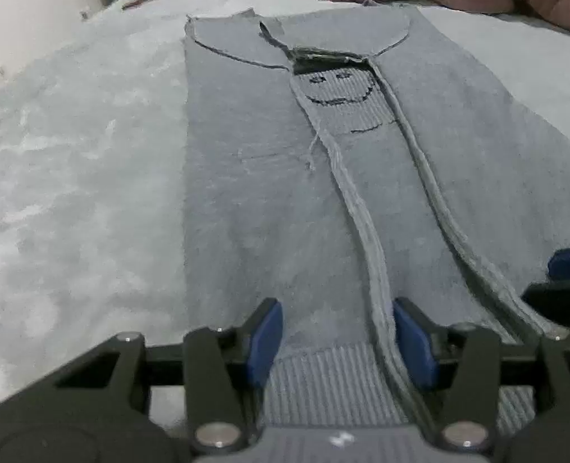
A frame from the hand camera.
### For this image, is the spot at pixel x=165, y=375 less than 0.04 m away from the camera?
Nope.

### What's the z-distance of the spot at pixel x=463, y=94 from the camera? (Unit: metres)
About 0.288 m from the camera.

